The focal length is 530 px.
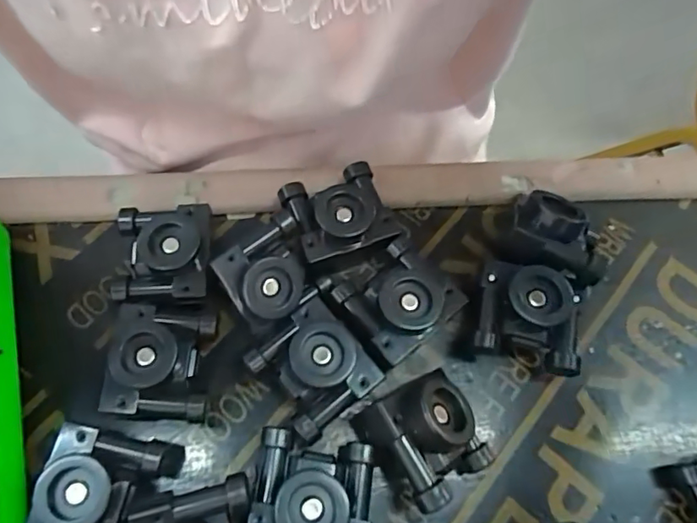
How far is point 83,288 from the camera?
0.945 ft

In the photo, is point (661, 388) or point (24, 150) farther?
point (24, 150)

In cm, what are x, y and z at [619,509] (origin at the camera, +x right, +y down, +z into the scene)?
(13.3, 12.2, 27.5)

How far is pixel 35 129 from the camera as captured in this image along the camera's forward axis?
1.820ft

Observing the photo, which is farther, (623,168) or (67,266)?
(623,168)

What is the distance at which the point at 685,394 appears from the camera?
0.300 metres

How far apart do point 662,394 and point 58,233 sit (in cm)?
35.1

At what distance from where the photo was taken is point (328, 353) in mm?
257

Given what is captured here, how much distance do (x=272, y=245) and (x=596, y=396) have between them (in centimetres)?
19.0

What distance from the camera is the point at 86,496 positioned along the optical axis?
0.222m

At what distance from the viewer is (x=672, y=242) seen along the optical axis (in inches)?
13.16

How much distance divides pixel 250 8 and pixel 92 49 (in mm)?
82

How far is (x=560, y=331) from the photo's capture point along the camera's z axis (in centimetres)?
28.0

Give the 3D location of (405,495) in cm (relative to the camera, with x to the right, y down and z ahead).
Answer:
(2.8, 11.6, 26.7)

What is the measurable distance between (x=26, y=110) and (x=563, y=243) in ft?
1.821

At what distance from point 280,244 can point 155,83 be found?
105mm

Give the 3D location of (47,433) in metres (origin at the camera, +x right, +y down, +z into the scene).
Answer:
(-0.153, 0.087, 0.256)

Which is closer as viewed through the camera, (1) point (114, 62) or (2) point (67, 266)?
(1) point (114, 62)

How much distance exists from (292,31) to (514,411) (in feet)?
0.719

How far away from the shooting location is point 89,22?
0.736 feet

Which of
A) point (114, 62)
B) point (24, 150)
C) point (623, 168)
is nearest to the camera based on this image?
point (114, 62)

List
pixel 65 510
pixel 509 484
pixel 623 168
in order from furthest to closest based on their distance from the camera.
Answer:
pixel 623 168, pixel 509 484, pixel 65 510

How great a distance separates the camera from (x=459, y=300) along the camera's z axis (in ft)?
0.916
